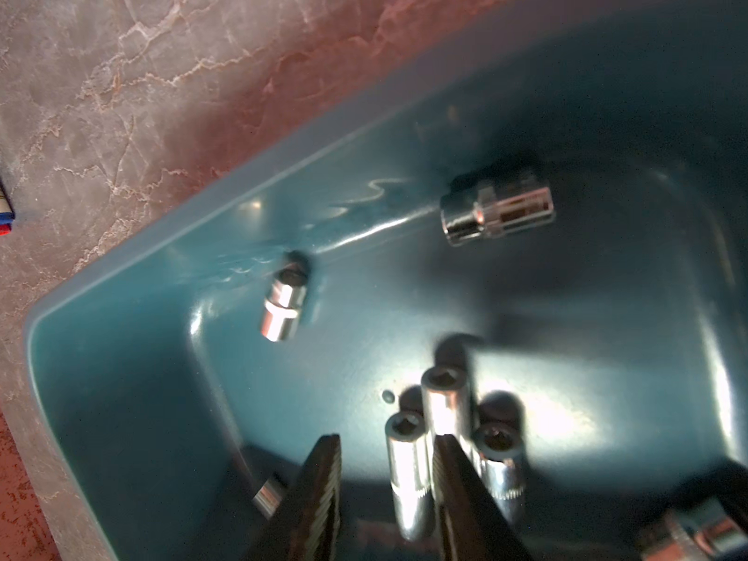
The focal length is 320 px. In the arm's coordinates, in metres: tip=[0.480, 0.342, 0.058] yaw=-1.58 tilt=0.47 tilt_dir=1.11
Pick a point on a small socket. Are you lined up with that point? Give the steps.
Small socket: at (404, 429)
Where the gripper would land: (421, 385)
Offset right in the image ≈ -0.003 m
Offset up in the image ≈ -0.013 m
Image right, in the arm's axes = (cos(yaw), sin(yaw)) = (cos(-1.58), sin(-1.58)) = (-0.009, -1.000)
Image up, in the arm's axes = (-sin(yaw), cos(yaw)) = (1.000, -0.009)
Move = offset right × image right + offset up × image up = -0.003 × (-0.009, -1.000) + (-0.013) × (1.000, -0.009) = (-0.013, 0.003) m
New position = tip + move = (0.480, 0.342) + (-0.013, 0.003) = (0.467, 0.345) m
Distance to move = √((-0.013)² + 0.003²) = 0.013 m
Lined up (within 0.02 m)? 0.013 < 0.02, so yes
